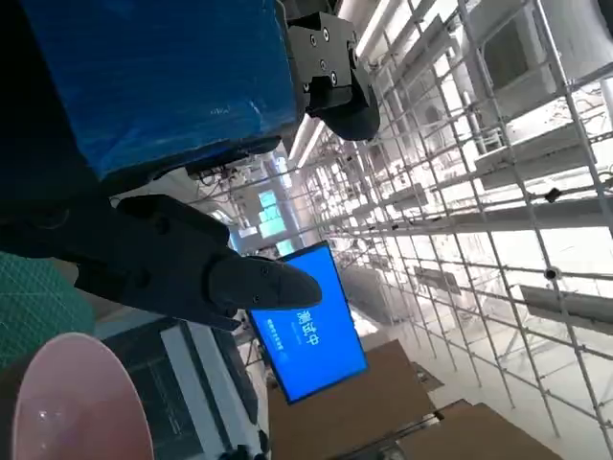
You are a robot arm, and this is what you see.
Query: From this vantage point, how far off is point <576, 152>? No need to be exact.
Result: Estimated at 2.5 m.
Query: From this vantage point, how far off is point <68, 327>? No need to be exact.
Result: Estimated at 0.5 m.
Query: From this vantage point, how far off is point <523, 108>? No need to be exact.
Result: Estimated at 2.8 m.
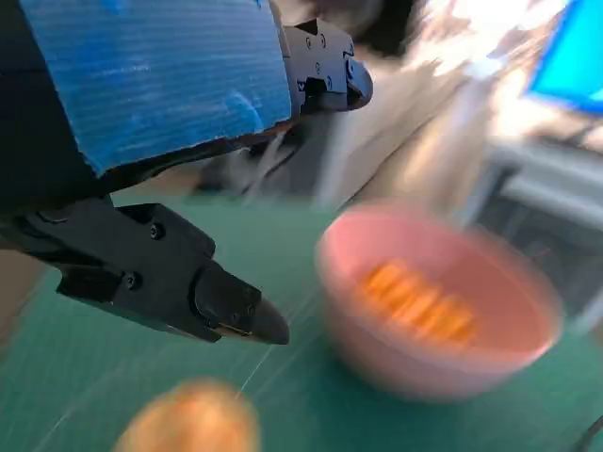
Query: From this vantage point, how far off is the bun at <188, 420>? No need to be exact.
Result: Estimated at 0.2 m.
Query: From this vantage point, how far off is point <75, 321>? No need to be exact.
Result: Estimated at 0.3 m.
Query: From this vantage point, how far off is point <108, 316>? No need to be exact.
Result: Estimated at 0.3 m.
